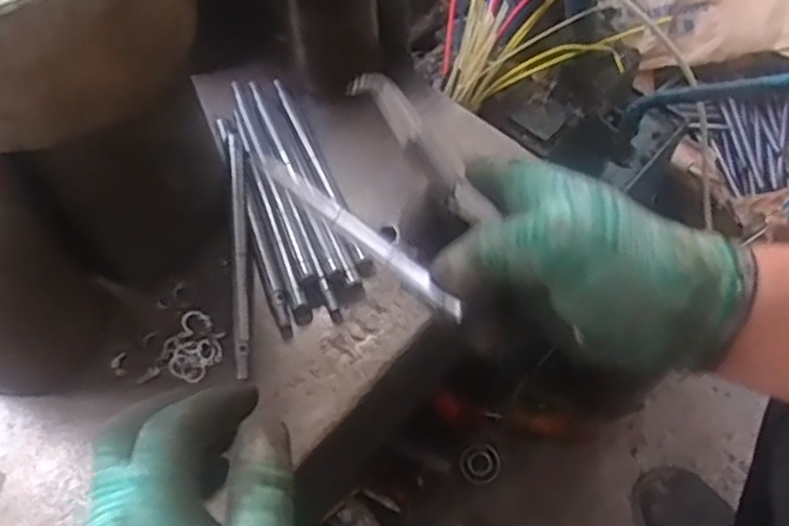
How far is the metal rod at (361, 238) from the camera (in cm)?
35.0
